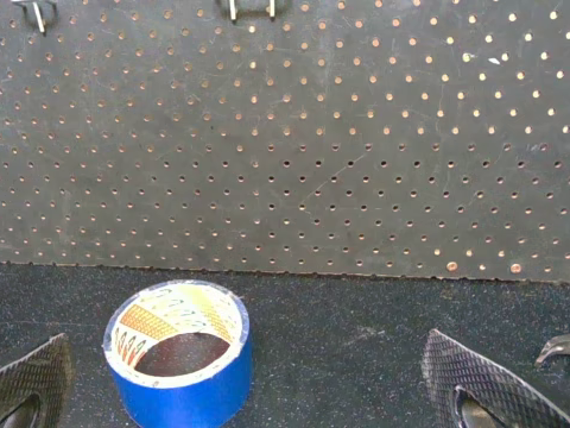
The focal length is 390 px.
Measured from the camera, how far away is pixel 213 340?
295 mm

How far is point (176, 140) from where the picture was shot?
323 mm

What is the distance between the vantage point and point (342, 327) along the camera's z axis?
0.308 m

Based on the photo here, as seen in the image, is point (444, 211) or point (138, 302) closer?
point (138, 302)

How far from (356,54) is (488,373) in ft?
0.847

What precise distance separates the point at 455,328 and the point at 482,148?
0.139m

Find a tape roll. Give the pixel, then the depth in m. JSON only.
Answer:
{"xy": [181, 356], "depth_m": 0.282}

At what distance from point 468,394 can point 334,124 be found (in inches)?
9.92

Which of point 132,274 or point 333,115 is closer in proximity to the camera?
point 333,115

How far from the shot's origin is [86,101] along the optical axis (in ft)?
1.030

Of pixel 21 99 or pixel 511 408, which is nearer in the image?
pixel 511 408

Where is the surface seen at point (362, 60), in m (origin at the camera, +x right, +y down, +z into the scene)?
(0.056, -0.113, 0.292)

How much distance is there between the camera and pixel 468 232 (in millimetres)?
339

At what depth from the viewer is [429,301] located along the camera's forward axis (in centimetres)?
33.4

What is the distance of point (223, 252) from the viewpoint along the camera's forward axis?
1.189 ft

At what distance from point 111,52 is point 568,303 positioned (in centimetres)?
41.8

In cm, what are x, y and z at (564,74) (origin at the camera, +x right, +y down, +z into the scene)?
(19.3, -9.7, 29.0)

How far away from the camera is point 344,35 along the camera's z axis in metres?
0.286
